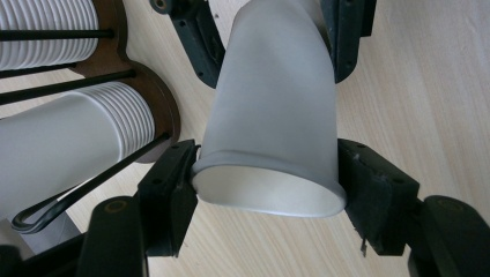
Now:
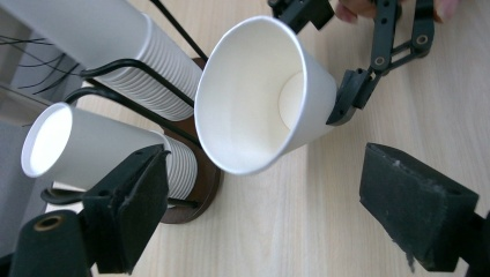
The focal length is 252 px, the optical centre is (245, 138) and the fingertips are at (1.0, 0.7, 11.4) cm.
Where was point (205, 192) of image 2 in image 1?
[167, 119]
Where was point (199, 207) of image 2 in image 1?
[172, 135]
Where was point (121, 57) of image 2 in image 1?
out of view
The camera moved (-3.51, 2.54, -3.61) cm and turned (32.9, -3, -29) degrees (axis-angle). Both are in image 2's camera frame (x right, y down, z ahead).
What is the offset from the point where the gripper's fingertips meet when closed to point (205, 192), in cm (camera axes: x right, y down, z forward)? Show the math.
Same point in image 1: (167, 119)
Lens distortion: small
With the camera's turn undone = (167, 119) rotated by (-32.9, 3, 29) degrees = (157, 230)
Disparity in x = 157 - 205 = -48 px
Pixels from centre = 157 - 245 = -88 px
Depth = (focal length * move right - pixels from centre * move ahead) / disparity = (252 * (-3.51) - (-88) * (-3.61)) / (-48) = (-884.52 - 317.68) / (-48) = -1202.2 / (-48) = 25.0 cm
Right of the camera = (x - centre x) * depth / focal length = (205 - 245) * 25.0 / 252 = -4.0 cm
Down from the camera = (y - centre y) * depth / focal length = (192 - 138) * 25.0 / 252 = 5.4 cm
From the fingertips = (right, down, depth) - fingertips = (-4.0, 5.4, 25.0) - (1.0, 0.7, 11.4) = (-5.0, 4.7, 13.6) cm
Is that point where the fingertips would close? no
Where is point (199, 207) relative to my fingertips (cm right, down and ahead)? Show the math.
Same point in image 1: (172, 135)
Lens distortion: small
With the camera's turn undone = (172, 135) rotated by (-32.9, 3, 29) degrees = (150, 248)
Disparity in x = 150 - 199 = -49 px
Pixels from centre = 150 - 245 = -95 px
Depth = (focal length * move right - pixels from centre * move ahead) / disparity = (252 * (-3.51) - (-95) * (-3.61)) / (-49) = (-884.52 - 342.95) / (-49) = -1227.47 / (-49) = 25.1 cm
Right of the camera = (x - centre x) * depth / focal length = (199 - 245) * 25.1 / 252 = -4.6 cm
Down from the camera = (y - centre y) * depth / focal length = (207 - 138) * 25.1 / 252 = 6.9 cm
From the fingertips = (right, down, depth) - fingertips = (-4.6, 6.9, 25.1) - (1.0, 0.7, 11.4) = (-5.6, 6.2, 13.7) cm
Is that point where the fingertips would close? no
